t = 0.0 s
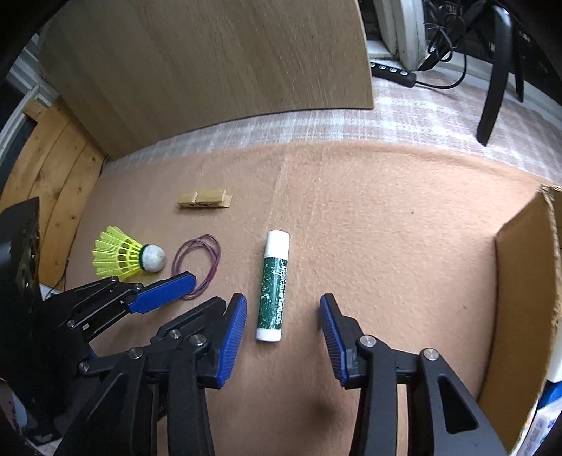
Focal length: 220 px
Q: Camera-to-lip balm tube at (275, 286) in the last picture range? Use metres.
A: roughly 0.130 meters
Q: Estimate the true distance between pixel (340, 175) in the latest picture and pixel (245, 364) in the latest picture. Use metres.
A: roughly 0.154 meters
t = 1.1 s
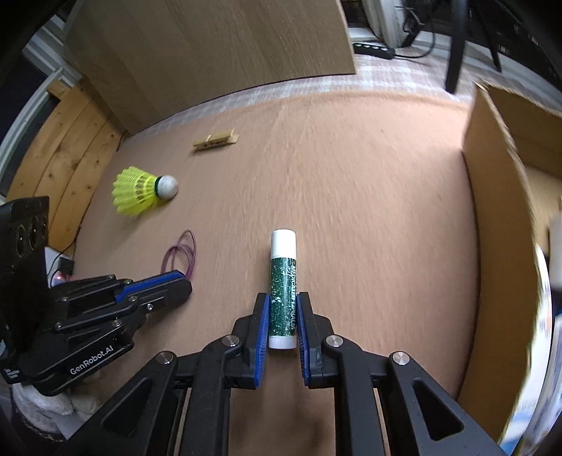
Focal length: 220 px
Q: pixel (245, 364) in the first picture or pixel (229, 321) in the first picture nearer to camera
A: pixel (229, 321) in the first picture
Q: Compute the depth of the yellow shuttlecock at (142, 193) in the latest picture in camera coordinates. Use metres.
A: roughly 0.202 meters
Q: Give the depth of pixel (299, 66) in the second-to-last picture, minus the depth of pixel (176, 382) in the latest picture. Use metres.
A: 0.088 meters
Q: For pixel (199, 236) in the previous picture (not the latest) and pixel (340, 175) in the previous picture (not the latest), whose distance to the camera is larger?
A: pixel (199, 236) in the previous picture (not the latest)
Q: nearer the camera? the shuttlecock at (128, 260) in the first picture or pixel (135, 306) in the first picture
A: pixel (135, 306) in the first picture
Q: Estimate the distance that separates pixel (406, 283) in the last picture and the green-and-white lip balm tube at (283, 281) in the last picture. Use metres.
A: roughly 0.072 meters
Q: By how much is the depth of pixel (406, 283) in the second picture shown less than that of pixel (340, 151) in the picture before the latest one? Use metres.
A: 0.050 meters
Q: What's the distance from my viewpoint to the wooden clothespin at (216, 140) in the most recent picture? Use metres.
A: roughly 0.208 meters
